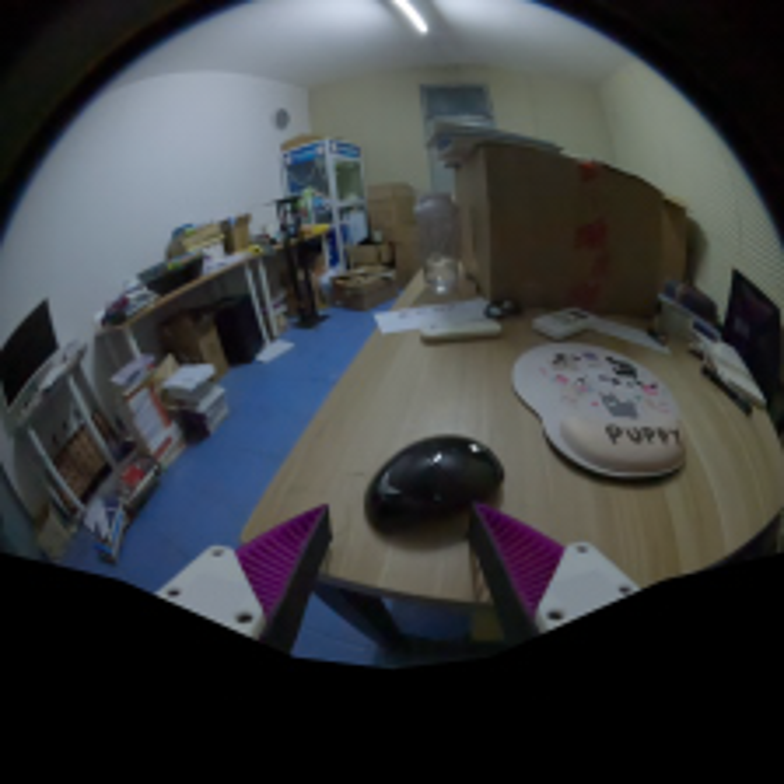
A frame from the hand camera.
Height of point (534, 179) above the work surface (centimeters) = 25
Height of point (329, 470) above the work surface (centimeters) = 0
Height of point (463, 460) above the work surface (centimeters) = 3
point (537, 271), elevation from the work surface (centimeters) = 7
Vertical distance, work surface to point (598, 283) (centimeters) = 6
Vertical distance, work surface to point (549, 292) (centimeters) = 3
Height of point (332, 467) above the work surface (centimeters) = 0
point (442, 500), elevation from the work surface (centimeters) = 2
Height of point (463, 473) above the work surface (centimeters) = 3
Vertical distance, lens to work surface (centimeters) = 20
